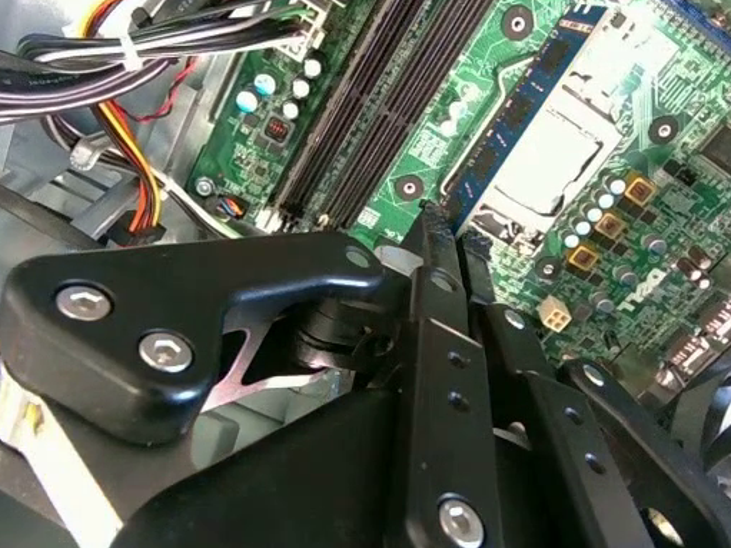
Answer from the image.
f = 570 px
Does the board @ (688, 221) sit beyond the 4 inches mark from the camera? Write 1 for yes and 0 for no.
1
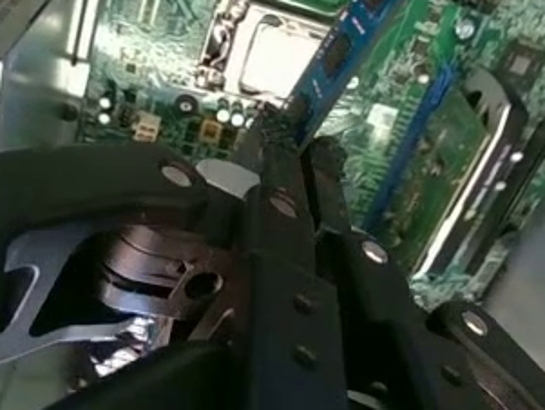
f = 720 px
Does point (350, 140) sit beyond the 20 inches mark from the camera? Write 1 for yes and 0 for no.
0
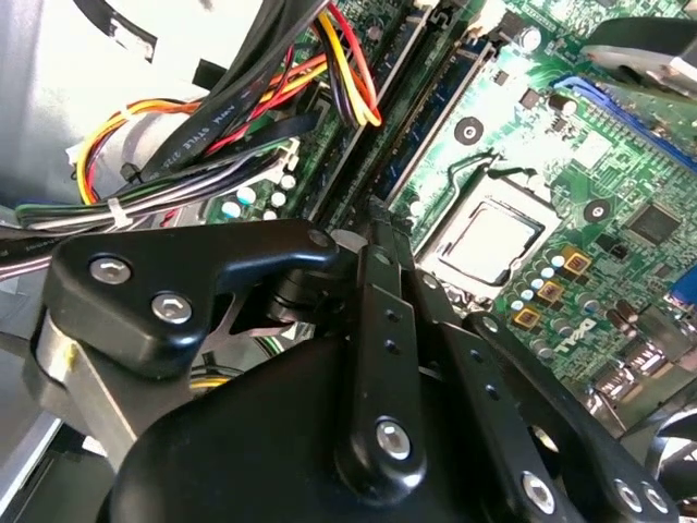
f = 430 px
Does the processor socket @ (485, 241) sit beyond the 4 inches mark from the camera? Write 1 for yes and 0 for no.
1
